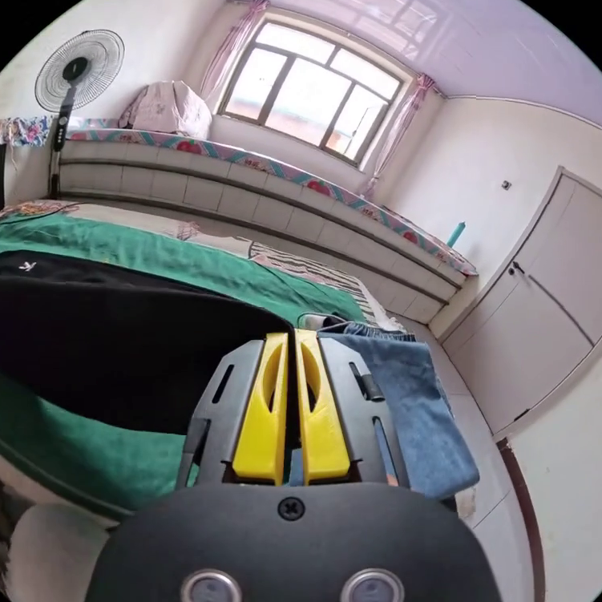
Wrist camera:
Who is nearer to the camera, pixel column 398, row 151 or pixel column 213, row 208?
pixel column 213, row 208
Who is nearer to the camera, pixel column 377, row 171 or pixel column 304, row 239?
pixel column 304, row 239
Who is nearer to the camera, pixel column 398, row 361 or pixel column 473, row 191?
pixel column 398, row 361
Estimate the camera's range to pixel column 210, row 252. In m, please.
about 0.81 m
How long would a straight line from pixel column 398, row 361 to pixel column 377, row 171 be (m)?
about 3.65 m
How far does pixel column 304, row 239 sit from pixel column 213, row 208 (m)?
about 0.70 m
